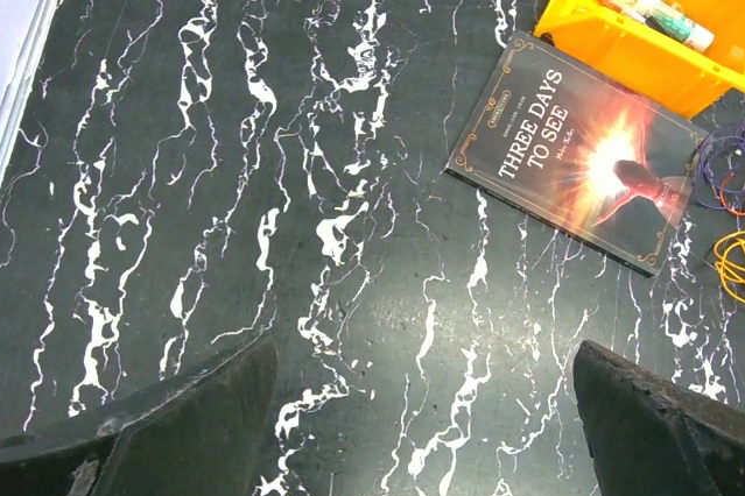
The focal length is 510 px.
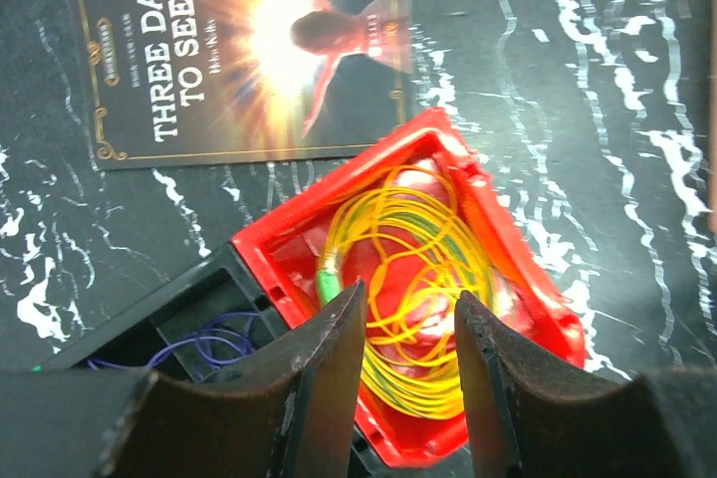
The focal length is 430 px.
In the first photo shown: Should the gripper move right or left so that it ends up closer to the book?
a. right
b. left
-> a.
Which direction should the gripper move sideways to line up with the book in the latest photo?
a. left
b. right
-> a.
